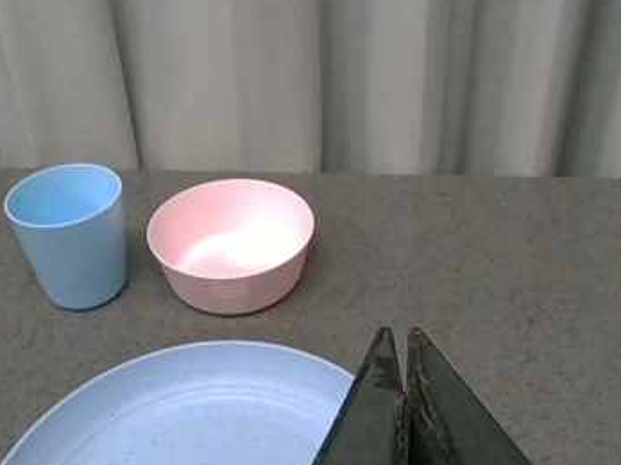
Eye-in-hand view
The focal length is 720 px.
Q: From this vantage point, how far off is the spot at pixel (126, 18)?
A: 59.9 cm
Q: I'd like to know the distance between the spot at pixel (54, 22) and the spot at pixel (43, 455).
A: 35.1 cm
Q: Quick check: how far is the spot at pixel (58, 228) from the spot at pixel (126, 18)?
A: 22.9 cm
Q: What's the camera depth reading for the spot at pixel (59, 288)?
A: 50.0 cm
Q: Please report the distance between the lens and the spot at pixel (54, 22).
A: 57.4 cm
